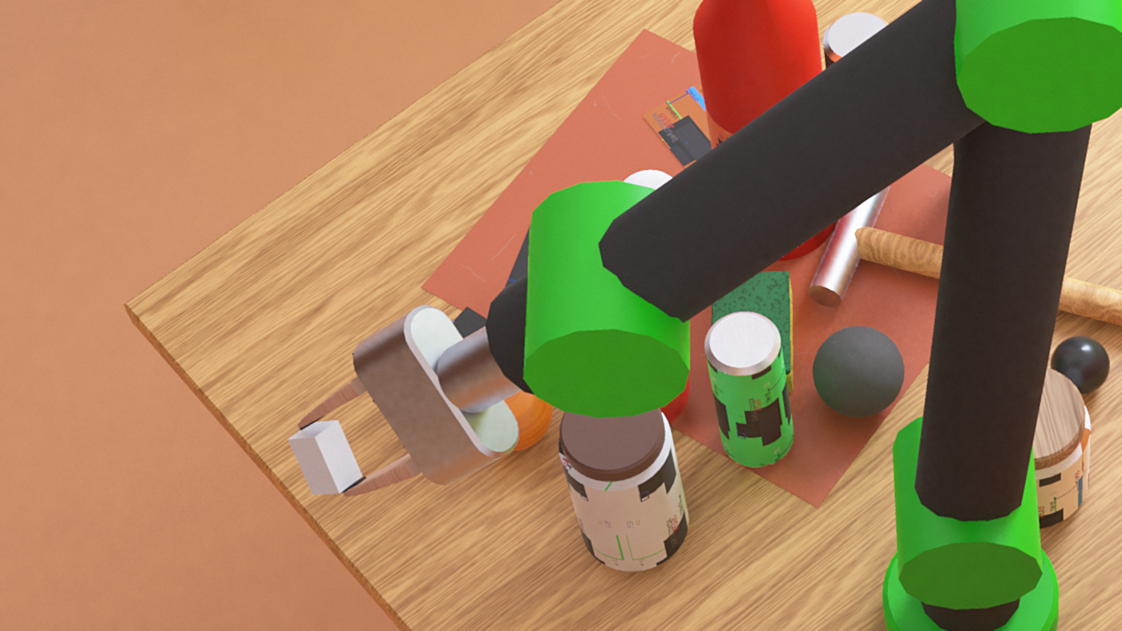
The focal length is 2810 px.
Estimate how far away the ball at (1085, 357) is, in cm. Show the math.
True span ≈ 3.4 cm
Opposite edges: (1068, 379), (1098, 342)
Apparent span = √((1098 - 1068)² + (379 - 342)²) = 48 px
Distance = focal length · true span / apparent span = 2810 · 3.4 / 48 = 199.0 cm
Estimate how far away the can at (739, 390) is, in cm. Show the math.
True span ≈ 5.2 cm
Opposite edges: (713, 395), (786, 383)
Apparent span = √((786 - 713)² + (395 - 383)²) = 74 px
Distance = focal length · true span / apparent span = 2810 · 5.2 / 74 = 197.5 cm
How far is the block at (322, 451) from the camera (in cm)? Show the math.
True span ≈ 4.7 cm
Opposite edges: (310, 425), (340, 491)
Apparent span = √((340 - 310)² + (491 - 425)²) = 72 px
Distance = focal length · true span / apparent span = 2810 · 4.7 / 72 = 183.4 cm
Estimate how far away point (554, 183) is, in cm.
221.9
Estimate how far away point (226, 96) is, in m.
3.377
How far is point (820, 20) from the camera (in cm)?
227.4
